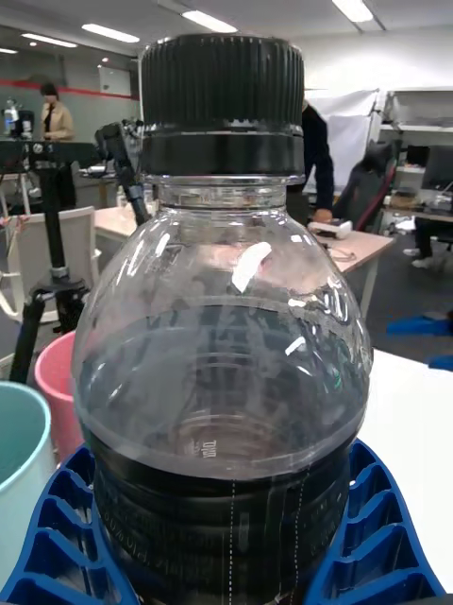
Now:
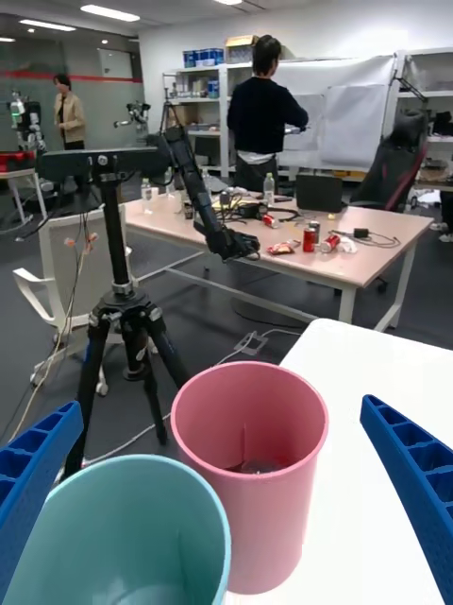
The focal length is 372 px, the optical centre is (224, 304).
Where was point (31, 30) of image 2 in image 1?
[33, 44]
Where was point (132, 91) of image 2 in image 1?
[129, 107]
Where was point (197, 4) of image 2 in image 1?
[195, 30]
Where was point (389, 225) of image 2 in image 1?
[350, 242]
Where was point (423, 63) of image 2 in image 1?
[405, 99]
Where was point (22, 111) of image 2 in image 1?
[15, 118]
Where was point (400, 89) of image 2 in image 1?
[382, 121]
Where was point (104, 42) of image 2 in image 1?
[104, 60]
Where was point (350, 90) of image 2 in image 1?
[334, 119]
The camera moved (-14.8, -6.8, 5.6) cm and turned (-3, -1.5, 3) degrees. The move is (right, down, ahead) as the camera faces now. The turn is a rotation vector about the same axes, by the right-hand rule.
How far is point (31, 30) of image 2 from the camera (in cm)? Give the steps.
Match in image 1: (33, 44)
Lens distortion: small
Corrected for the turn = (33, 44) rotated by (3, 1.5, -3) degrees = (24, 28)
Shift in x = 24 - 31 = -7 px, too small to triangulate
Estimated depth ≈ 566.7 cm
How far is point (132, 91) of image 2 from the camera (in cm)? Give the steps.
Match in image 1: (129, 107)
Lens distortion: small
Corrected for the turn = (129, 107) rotated by (3, 1.5, -3) degrees = (126, 88)
Shift in x = 126 - 132 = -6 px, too small to triangulate
Estimated depth ≈ 662.6 cm
